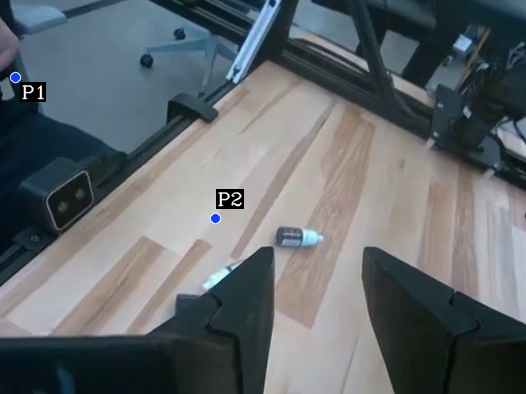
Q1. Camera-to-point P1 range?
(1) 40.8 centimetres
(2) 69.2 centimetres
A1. (2) 69.2 centimetres

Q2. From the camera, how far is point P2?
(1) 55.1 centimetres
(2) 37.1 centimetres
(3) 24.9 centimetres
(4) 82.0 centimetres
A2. (2) 37.1 centimetres

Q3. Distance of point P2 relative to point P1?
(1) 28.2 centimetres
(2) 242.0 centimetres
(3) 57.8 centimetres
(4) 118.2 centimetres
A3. (3) 57.8 centimetres

